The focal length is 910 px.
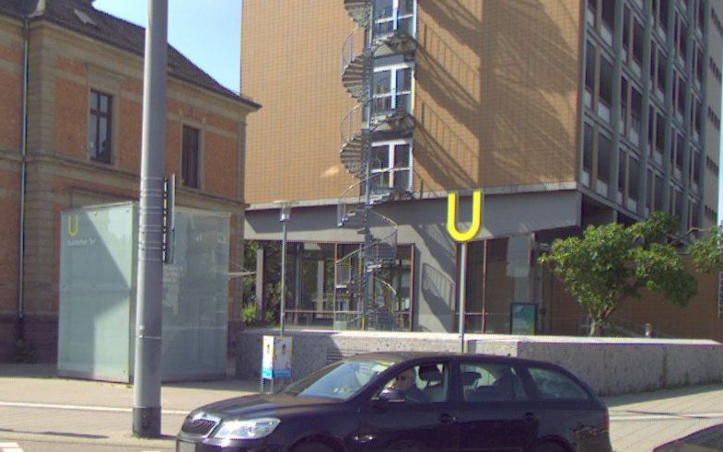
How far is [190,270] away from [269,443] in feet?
50.0

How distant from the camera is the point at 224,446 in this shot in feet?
25.8

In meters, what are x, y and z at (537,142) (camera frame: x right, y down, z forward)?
(7.52, -3.43, 43.35)

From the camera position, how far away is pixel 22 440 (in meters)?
12.2

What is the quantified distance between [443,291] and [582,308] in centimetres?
698

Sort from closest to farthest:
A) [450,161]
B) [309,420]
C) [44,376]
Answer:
[309,420]
[44,376]
[450,161]

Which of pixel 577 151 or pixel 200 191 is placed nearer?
pixel 200 191

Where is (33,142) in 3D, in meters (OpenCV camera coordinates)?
(-10.70, -2.73, 29.06)

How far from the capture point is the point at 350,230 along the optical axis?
47532 mm

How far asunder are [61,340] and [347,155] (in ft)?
80.6

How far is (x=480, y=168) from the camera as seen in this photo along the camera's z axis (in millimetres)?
44386

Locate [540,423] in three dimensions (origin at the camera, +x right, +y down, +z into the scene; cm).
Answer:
(168, 184, 909)

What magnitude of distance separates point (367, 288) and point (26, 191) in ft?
63.5

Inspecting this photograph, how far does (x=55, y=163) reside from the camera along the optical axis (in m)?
29.3

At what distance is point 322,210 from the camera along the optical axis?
159 ft

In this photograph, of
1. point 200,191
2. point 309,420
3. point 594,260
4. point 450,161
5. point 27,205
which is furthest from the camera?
point 450,161

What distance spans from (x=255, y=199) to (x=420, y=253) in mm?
9906

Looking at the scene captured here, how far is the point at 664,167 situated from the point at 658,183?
2330 millimetres

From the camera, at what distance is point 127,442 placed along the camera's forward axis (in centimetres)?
1237

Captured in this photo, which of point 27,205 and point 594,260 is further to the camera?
point 594,260

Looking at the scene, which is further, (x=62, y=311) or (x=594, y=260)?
(x=594, y=260)

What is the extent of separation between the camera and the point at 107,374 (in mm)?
21247

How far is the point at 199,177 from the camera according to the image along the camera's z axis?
124ft
